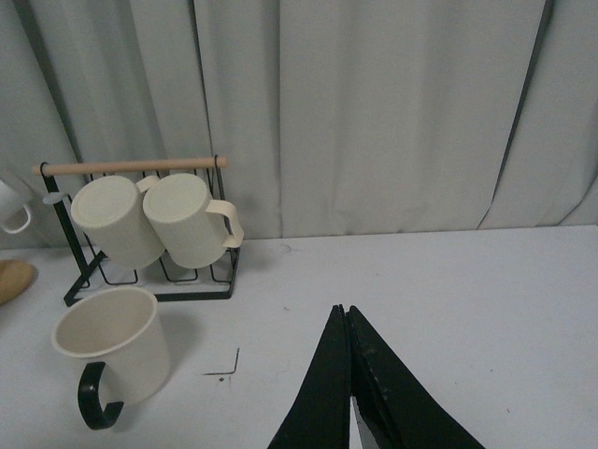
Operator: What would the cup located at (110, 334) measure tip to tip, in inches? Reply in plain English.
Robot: It's about 4.6 in long.
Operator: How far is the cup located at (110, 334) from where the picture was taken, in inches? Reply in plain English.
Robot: It's 15.8 in away.
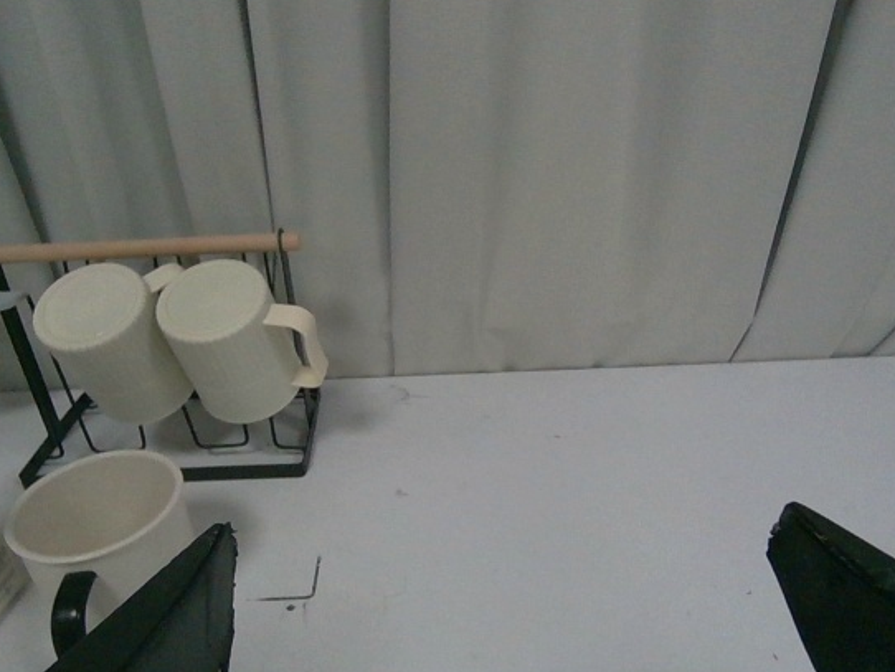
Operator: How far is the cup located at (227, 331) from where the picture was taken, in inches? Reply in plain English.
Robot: It's 16.6 in away.
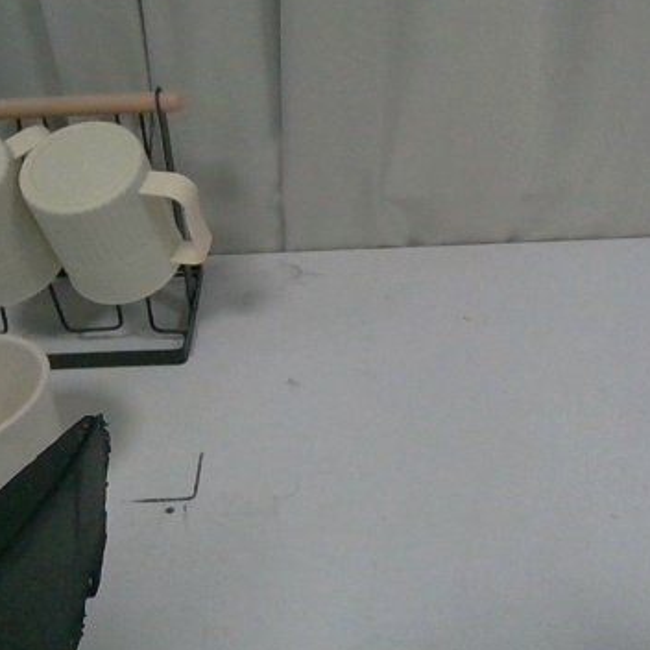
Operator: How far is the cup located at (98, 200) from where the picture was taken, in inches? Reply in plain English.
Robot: It's 16.6 in away.
